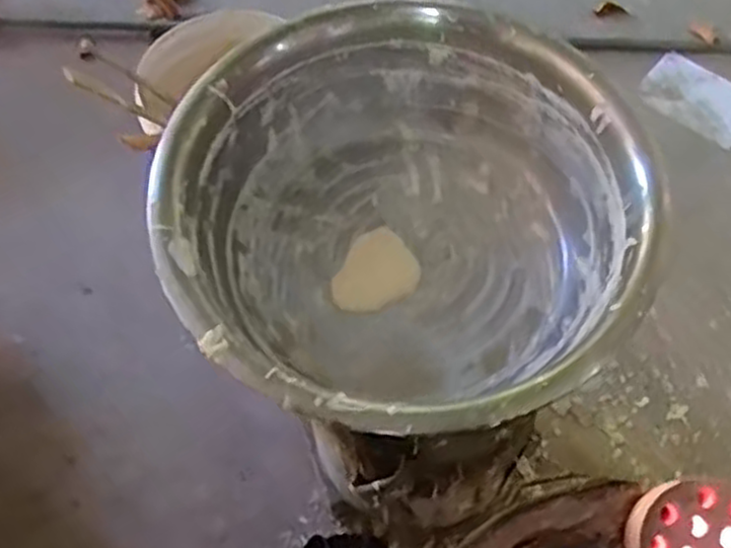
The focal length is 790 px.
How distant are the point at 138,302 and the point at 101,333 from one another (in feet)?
0.323

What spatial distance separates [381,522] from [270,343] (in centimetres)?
53.3

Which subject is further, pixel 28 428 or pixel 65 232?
pixel 65 232

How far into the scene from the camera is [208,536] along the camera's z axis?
56.22 inches

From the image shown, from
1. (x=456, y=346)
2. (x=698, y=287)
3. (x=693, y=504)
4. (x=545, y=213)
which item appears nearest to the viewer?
(x=693, y=504)

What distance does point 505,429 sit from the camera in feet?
3.304

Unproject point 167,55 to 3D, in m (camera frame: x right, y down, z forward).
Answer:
(-0.290, -0.324, 1.212)

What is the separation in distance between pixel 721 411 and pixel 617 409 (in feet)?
0.682

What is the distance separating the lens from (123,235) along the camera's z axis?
1781 millimetres

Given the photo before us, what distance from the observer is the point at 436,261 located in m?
1.037

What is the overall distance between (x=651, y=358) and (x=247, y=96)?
1021 millimetres

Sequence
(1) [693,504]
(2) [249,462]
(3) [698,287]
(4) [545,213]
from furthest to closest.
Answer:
(3) [698,287]
(2) [249,462]
(4) [545,213]
(1) [693,504]

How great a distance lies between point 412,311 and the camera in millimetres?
994

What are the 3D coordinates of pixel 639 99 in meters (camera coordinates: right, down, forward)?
(0.697, -0.444, 1.964)

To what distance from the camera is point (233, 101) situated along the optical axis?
987 millimetres

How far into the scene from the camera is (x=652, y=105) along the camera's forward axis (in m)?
1.967

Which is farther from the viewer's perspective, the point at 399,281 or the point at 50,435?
the point at 50,435

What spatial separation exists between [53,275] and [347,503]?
85.7cm

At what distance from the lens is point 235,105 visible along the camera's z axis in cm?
99.3

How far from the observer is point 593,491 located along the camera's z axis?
25.37 inches

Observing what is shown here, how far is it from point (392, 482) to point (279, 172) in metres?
0.432

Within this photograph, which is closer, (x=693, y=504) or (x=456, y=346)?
(x=693, y=504)

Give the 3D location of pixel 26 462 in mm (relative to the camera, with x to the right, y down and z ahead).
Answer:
(-622, 349, 1524)
